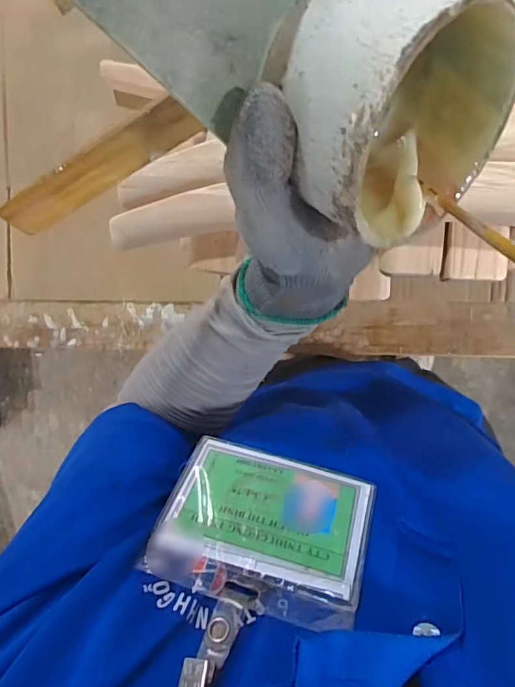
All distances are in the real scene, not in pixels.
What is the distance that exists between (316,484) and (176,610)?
9.3cm

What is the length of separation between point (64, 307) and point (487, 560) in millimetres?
551

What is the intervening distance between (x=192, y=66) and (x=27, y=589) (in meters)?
0.214

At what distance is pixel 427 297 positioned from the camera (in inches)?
21.78

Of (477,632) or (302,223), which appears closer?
(302,223)

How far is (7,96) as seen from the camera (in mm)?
623

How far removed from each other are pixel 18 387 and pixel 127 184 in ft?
4.672

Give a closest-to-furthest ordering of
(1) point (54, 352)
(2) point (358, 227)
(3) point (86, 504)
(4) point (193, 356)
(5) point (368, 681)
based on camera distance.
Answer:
(2) point (358, 227) → (5) point (368, 681) → (3) point (86, 504) → (4) point (193, 356) → (1) point (54, 352)

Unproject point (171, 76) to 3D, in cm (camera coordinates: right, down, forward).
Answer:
(-2.5, -7.7, 14.1)

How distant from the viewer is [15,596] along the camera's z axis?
20.6 cm

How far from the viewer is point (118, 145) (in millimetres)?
201

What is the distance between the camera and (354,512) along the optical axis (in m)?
0.248

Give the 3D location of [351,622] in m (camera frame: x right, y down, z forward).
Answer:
(0.040, 0.119, 0.208)

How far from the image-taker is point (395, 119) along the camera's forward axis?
8.22 inches

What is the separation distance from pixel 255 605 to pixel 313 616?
25 mm

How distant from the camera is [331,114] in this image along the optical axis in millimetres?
144

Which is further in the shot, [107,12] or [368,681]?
[368,681]

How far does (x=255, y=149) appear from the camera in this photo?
0.500ft

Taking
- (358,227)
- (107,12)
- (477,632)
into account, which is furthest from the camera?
(477,632)

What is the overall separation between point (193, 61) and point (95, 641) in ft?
0.690

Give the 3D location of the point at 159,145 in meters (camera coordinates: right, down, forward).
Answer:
(-0.042, -0.084, 0.208)

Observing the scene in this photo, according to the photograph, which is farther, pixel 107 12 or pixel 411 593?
pixel 411 593

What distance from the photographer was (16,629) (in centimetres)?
19.3
